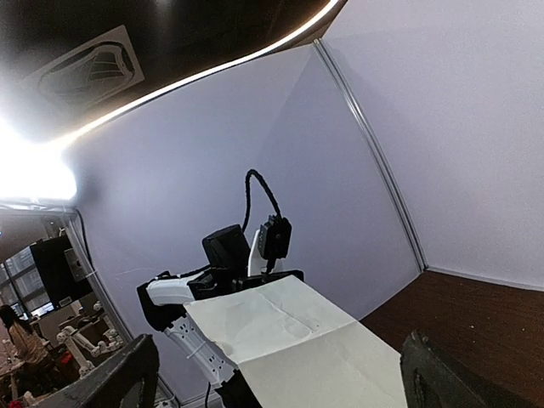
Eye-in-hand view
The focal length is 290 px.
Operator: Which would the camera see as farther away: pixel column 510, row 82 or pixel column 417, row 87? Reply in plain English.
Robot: Pixel column 417, row 87 lies farther out.
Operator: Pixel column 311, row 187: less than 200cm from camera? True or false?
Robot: True
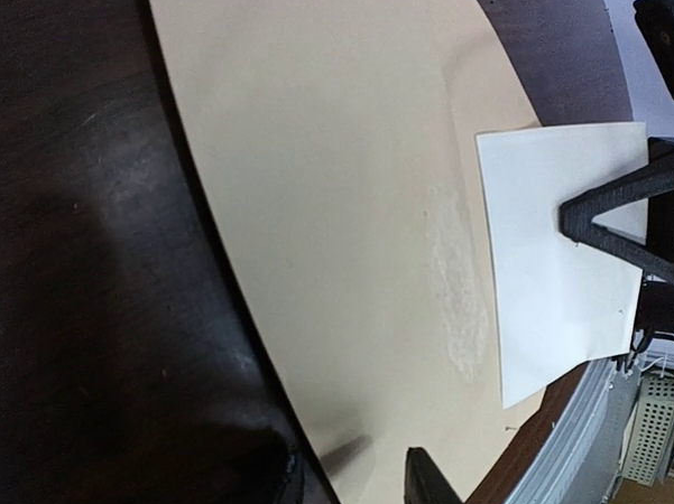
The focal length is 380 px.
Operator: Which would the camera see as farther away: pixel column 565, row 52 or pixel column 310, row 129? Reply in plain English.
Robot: Pixel column 565, row 52 lies farther out.
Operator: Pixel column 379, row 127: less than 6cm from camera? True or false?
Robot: False
